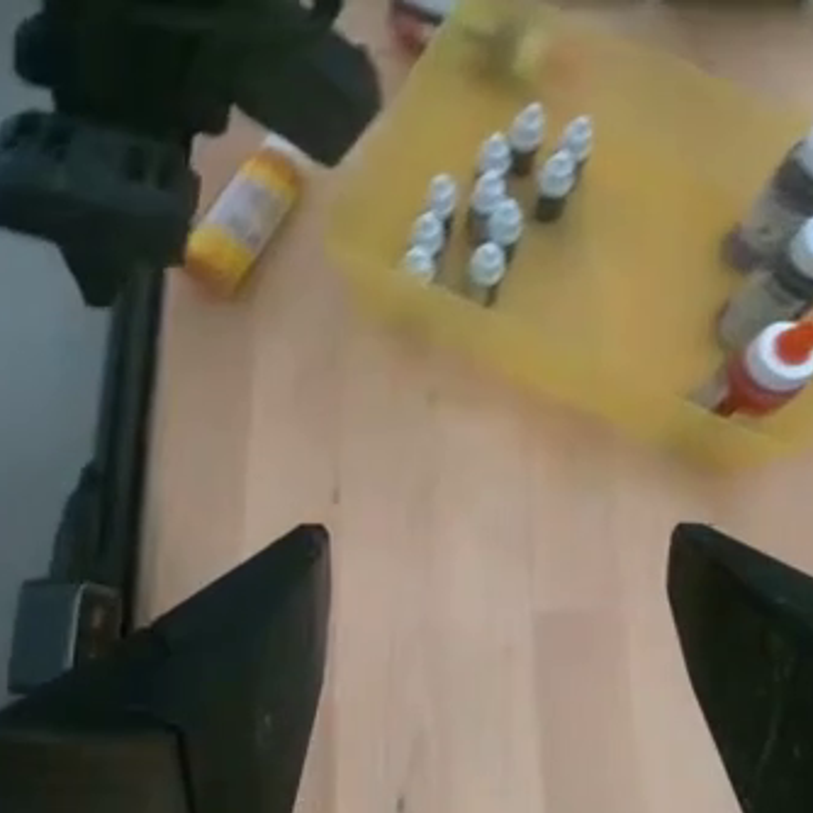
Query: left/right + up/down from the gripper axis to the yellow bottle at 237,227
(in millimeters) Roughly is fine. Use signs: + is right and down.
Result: -114, -12
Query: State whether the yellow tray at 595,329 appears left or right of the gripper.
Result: right
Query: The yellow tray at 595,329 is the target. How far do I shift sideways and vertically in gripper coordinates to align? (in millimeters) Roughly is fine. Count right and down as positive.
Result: 78, 44
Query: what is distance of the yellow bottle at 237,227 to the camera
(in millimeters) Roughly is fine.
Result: 412
